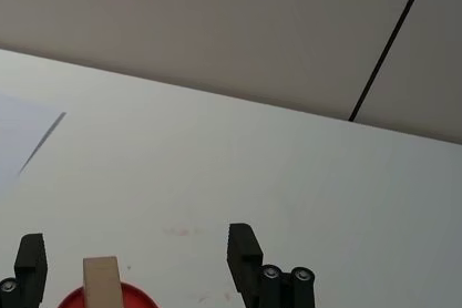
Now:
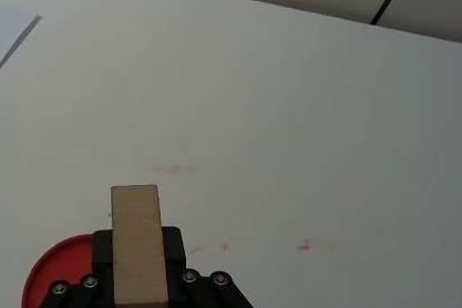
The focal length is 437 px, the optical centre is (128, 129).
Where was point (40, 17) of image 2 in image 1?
[65, 113]
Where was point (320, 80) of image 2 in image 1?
[306, 166]
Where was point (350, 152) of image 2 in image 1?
[336, 227]
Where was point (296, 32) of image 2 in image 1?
[283, 127]
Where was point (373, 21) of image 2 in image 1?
[351, 118]
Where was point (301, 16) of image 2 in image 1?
[287, 113]
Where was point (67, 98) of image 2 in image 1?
[90, 180]
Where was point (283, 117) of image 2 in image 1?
[275, 198]
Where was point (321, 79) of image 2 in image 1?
[307, 165]
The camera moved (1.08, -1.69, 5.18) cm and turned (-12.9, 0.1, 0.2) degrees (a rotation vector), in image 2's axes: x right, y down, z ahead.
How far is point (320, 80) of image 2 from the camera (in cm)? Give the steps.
Match in image 1: (306, 166)
Lens distortion: small
With the camera's turn undone = (306, 166) rotated by (12.9, -0.1, -0.2) degrees = (306, 66)
Parallax in x = 306 − 320 = -14 px
Pixels from centre = 306 − 128 = 178 px
Depth = (focal length × move right − pixels from centre × move ahead) ÷ parallax = (437 × 1.08 − 178 × 5.18) ÷ (-14) = (471.96 − 922.04) ÷ (-14) = -450.08 ÷ (-14) = 32.1 cm
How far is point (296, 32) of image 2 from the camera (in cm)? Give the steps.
Match in image 1: (283, 127)
Lens distortion: small
With the camera's turn undone = (283, 127) rotated by (12.9, -0.1, -0.2) degrees = (286, 26)
Parallax in x = 286 − 296 = -10 px
Pixels from centre = 286 − 128 = 158 px
Depth = (focal length × move right − pixels from centre × move ahead) ÷ parallax = (437 × 1.08 − 158 × 5.18) ÷ (-10) = (471.96 − 818.44) ÷ (-10) = -346.48 ÷ (-10) = 34.6 cm
